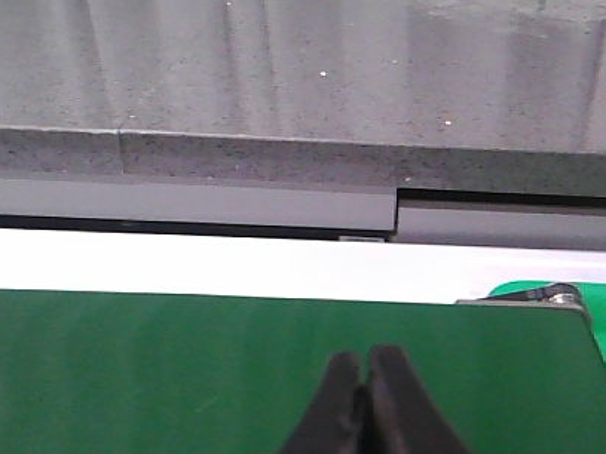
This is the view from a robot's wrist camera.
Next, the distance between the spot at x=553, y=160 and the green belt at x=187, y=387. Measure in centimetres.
Approx. 34.0cm.

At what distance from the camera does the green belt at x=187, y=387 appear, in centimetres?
Approx. 37.1cm.

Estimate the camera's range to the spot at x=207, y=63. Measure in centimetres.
Approx. 72.1cm.

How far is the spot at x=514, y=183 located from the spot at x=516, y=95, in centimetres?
Approx. 12.9cm.

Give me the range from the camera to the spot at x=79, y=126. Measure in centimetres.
Approx. 58.5cm.

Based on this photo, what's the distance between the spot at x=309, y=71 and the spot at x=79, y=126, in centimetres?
Approx. 22.9cm.

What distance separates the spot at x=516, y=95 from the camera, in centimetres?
Approx. 66.3cm.

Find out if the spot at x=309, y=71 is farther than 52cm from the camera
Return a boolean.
True

